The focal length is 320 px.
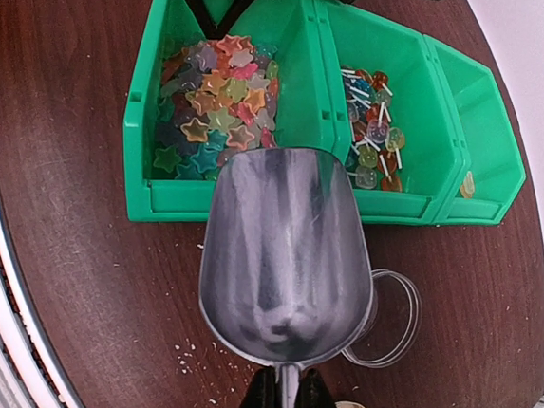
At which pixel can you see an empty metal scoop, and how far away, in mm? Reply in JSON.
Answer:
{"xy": [283, 254], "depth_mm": 98}

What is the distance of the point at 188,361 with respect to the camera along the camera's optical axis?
0.804 ft

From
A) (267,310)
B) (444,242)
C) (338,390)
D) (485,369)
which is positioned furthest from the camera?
(485,369)

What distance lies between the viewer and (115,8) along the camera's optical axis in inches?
9.69

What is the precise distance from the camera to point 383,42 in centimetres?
26.9

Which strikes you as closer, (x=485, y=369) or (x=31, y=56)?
(x=31, y=56)

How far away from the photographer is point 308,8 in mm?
221

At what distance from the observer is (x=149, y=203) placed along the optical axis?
0.603 ft

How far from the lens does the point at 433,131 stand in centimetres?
25.8

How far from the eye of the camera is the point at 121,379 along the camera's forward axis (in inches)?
8.86

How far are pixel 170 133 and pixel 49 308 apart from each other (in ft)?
0.578

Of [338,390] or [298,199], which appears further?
[338,390]

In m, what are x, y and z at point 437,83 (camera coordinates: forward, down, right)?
(0.253, -0.110, 0.150)

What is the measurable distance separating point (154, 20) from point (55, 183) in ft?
0.492

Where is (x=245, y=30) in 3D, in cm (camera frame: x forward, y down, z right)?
(25.2, -15.1, -2.4)

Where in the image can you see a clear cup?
(397, 316)

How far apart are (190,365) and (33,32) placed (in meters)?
0.340

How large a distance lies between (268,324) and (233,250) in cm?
2.6

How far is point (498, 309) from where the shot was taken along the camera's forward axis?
382 millimetres
